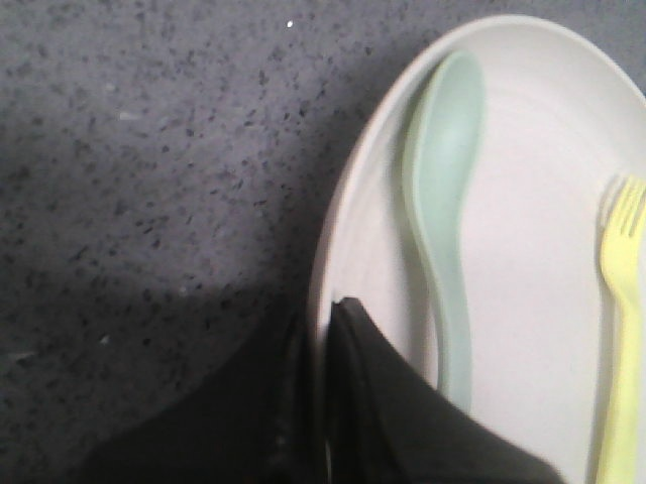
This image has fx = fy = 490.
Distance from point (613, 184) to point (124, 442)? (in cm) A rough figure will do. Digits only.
23
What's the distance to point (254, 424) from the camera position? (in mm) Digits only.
66
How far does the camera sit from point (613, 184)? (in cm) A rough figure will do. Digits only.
23
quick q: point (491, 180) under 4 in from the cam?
no
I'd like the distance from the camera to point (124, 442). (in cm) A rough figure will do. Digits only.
6
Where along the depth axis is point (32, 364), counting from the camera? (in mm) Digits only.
103
